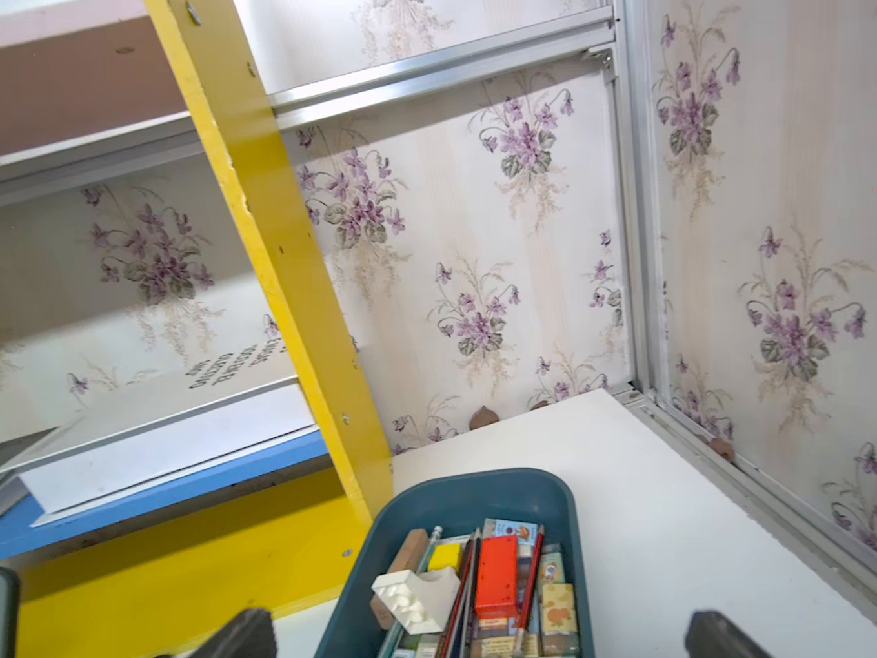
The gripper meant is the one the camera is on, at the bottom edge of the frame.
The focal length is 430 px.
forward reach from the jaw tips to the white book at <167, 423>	20.8 centimeters
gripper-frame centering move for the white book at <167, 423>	22.4 centimeters left, 7.8 centimeters down
